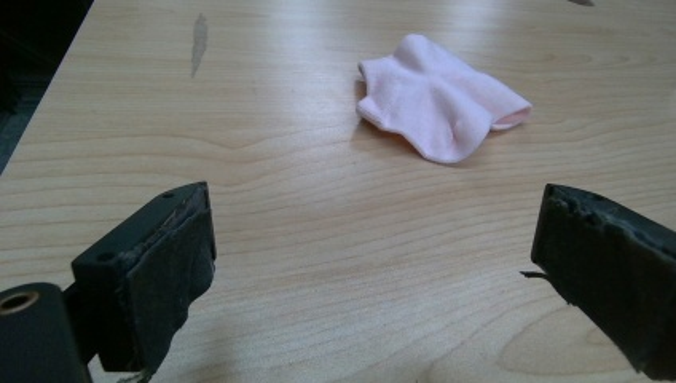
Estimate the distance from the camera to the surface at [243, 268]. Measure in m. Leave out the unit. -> 0.127
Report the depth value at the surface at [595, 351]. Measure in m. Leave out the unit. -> 0.126
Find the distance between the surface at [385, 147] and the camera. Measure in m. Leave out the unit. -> 0.187
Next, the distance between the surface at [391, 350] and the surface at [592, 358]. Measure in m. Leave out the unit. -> 0.075
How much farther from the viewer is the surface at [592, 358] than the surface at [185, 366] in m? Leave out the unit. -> 0.021
